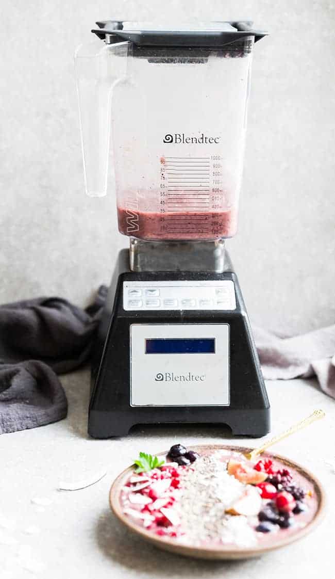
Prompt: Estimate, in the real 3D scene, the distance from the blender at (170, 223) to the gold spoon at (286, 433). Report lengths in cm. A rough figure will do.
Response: 24

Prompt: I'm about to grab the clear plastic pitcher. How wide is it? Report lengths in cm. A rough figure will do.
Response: 16

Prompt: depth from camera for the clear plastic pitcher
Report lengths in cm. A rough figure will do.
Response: 119

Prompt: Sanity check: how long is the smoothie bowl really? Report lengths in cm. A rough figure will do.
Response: 18

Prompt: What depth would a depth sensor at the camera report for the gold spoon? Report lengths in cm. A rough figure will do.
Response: 113

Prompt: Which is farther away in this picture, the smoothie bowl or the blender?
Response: blender

